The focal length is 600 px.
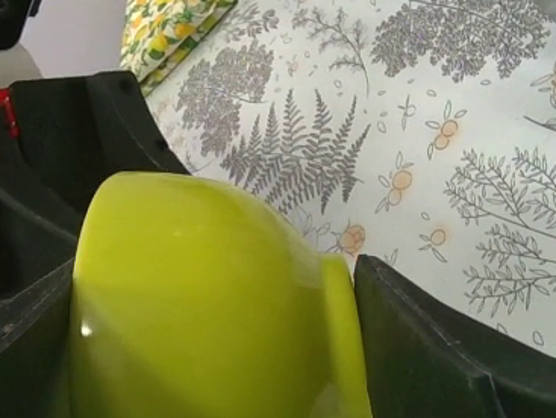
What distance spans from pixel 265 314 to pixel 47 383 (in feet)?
0.153

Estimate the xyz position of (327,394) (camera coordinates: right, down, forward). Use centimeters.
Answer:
(1.1, 4.1, 13.4)

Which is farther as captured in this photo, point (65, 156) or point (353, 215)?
point (353, 215)

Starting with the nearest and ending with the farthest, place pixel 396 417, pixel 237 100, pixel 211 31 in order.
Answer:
pixel 396 417, pixel 237 100, pixel 211 31

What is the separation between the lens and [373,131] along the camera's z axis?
357mm

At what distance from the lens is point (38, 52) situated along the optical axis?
73.1 centimetres

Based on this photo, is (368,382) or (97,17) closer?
(368,382)

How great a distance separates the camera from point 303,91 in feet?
1.391

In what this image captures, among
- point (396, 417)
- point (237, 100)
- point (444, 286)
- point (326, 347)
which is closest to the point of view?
point (396, 417)

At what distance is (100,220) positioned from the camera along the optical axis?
0.133m

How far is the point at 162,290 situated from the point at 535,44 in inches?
9.47

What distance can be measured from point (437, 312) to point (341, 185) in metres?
0.258

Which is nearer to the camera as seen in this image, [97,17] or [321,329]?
[321,329]

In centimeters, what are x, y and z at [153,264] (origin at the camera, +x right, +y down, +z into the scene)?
(-2.7, 1.2, 12.7)

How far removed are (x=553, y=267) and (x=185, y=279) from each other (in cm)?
18.2

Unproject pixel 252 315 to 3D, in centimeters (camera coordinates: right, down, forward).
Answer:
(-0.6, 2.3, 12.7)

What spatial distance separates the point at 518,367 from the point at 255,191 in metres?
0.352

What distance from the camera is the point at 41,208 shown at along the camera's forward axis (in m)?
0.190

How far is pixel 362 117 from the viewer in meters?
0.368

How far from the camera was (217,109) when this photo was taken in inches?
20.28

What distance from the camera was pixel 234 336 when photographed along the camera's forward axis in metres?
0.124

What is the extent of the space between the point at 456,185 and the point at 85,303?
0.729 feet

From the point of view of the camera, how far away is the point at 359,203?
0.347 metres
